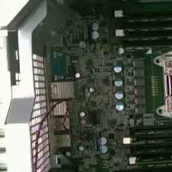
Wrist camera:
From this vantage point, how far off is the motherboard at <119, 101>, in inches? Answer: Depth: 14.0 inches.
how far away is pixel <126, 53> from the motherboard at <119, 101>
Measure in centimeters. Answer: roughly 5.3 centimeters
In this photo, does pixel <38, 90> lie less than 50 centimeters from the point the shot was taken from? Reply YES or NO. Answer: YES
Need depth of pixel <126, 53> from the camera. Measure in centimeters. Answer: The depth is 35.5 centimeters.
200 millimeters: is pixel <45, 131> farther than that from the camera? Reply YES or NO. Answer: YES
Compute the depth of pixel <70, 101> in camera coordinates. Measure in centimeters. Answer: About 34.9 centimeters from the camera.
